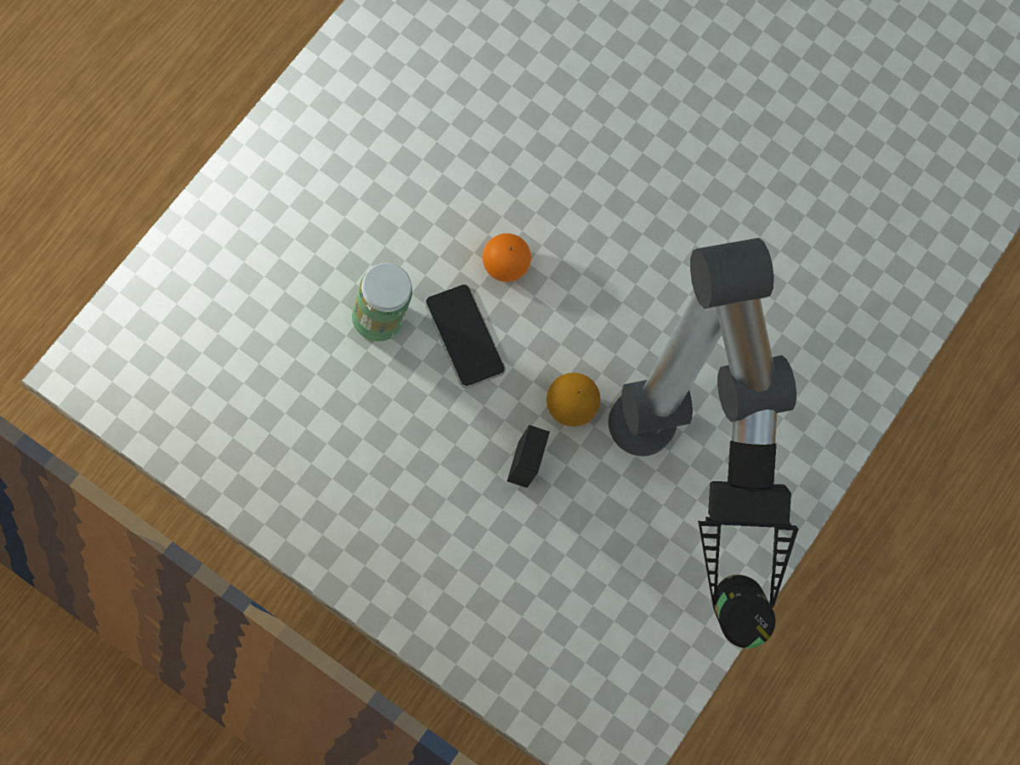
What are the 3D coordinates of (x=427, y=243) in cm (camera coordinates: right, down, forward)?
(-12.4, -21.0, 309.7)

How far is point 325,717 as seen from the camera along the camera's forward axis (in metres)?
2.806

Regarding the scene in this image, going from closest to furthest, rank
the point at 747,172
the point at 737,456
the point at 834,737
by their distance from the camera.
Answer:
1. the point at 737,456
2. the point at 747,172
3. the point at 834,737

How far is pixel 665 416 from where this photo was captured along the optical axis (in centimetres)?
292.9

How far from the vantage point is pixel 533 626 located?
2.953m

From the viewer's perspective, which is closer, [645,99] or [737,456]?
[737,456]

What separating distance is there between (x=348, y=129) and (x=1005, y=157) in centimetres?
105.5

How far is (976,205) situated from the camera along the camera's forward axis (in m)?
3.266

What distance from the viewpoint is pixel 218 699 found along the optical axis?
3.304 meters

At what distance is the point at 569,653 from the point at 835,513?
3.367 feet

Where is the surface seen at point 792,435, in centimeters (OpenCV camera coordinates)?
(42.7, 8.0, 310.2)

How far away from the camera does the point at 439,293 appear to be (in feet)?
10.066

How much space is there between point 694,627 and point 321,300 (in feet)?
2.391

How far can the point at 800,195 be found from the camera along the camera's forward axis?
3221mm

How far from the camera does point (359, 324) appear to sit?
9.840ft

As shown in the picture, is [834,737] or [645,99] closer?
[645,99]

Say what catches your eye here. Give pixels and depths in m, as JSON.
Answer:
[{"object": "jar", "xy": [744, 611], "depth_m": 2.670}]

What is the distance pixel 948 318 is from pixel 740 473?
66.8 centimetres
